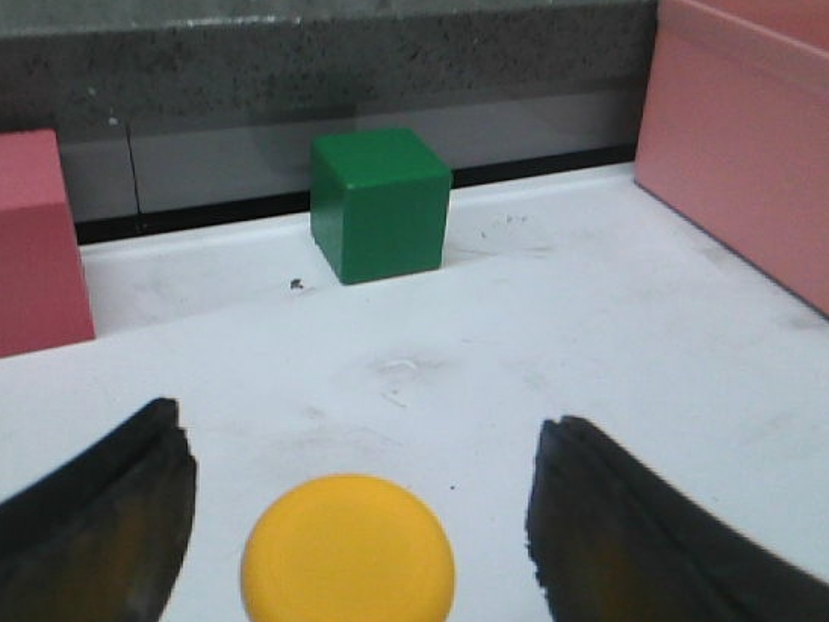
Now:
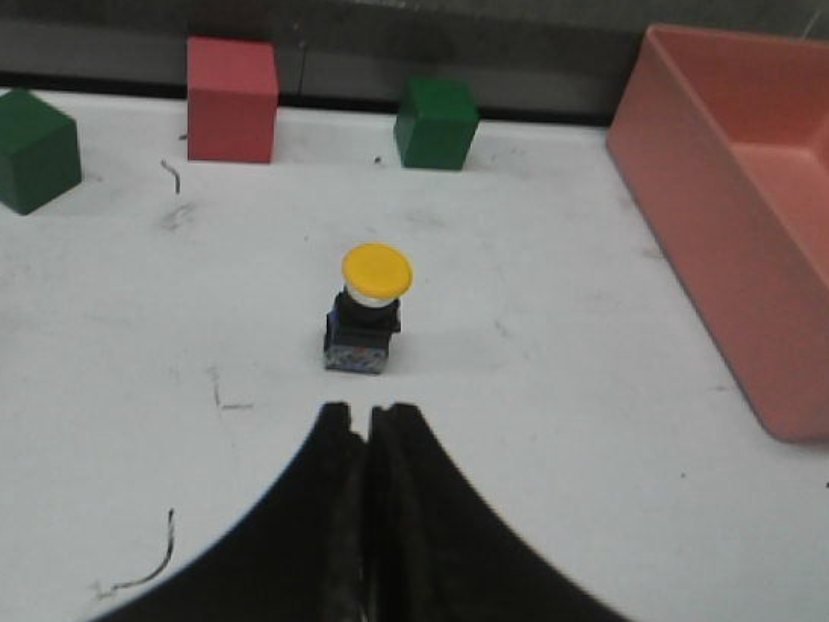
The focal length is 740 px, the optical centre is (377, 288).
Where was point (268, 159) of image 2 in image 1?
[90, 331]
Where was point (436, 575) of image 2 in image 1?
on the gripper
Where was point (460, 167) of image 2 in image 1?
[437, 261]
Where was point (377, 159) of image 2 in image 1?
[294, 282]
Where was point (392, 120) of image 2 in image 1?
[305, 218]
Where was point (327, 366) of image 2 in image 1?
out of view
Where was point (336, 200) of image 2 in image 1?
[234, 372]
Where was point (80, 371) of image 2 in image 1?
out of view
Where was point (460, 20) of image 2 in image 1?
[373, 28]
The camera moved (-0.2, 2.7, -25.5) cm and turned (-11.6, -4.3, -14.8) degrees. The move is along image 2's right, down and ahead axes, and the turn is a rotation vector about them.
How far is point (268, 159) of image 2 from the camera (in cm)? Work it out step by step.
Match in image 1: (90, 331)
Lens distortion: small
Corrected for the turn = (90, 331) rotated by (11.6, 4.3, 14.8) degrees = (165, 115)
Parallax in x = 165 - 268 = -103 px
Pixels from centre = 165 - 377 = -212 px
Depth = (focal length * move right - pixels from centre * move ahead) / parallax = (740 * (-0.2) - (-212) * (-25.5)) / (-103) = (-148 - 5406) / (-103) = -5554 / (-103) = 53.9 cm
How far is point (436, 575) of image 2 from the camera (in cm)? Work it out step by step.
Match in image 1: it moves with the camera, so can't triangulate
Depth ≈ 7.2 cm
